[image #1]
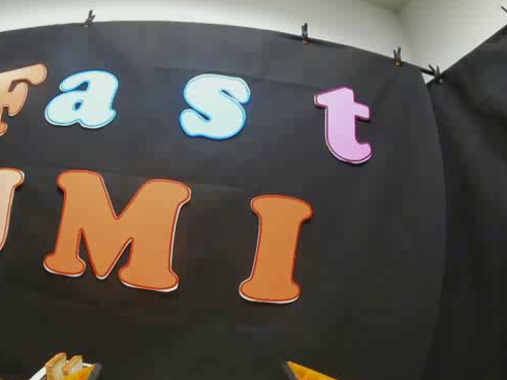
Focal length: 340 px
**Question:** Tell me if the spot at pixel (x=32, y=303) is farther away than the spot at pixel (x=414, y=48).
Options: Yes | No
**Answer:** No

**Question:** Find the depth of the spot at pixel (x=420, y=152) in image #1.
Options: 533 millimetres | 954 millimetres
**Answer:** 954 millimetres

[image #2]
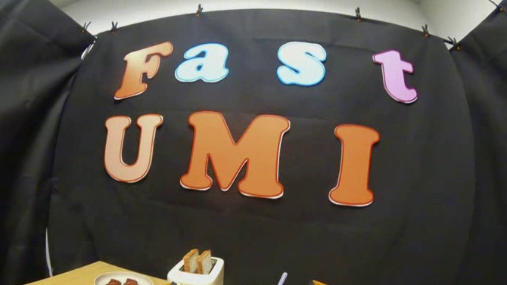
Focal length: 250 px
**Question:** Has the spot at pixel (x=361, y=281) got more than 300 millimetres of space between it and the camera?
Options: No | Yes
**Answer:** Yes

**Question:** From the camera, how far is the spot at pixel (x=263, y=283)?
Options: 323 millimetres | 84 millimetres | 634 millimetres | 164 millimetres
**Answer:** 634 millimetres

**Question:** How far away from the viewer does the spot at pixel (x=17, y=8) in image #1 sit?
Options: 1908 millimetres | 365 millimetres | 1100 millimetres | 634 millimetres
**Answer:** 1100 millimetres

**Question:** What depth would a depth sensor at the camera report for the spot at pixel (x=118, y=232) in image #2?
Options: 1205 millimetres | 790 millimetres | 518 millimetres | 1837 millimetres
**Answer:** 790 millimetres

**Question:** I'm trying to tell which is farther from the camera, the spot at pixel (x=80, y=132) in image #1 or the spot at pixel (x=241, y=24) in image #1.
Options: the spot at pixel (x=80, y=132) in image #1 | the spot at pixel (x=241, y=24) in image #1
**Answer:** the spot at pixel (x=241, y=24) in image #1

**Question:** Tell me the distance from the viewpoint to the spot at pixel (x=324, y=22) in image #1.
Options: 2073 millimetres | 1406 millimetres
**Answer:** 1406 millimetres

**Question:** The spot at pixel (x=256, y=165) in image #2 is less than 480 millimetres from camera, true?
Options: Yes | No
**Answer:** No

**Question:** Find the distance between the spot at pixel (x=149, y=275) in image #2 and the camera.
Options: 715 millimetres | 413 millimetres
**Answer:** 715 millimetres

